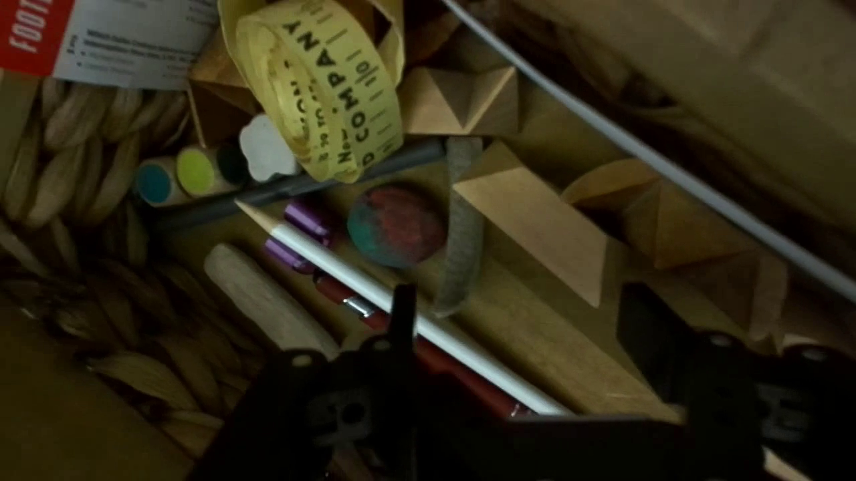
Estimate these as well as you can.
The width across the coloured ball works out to 3.6 cm.
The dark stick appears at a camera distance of 17.4 cm.
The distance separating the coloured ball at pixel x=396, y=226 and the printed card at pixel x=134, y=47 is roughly 9.5 cm.
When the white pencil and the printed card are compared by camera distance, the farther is the white pencil.
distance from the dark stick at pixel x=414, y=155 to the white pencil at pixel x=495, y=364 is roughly 8.5 cm
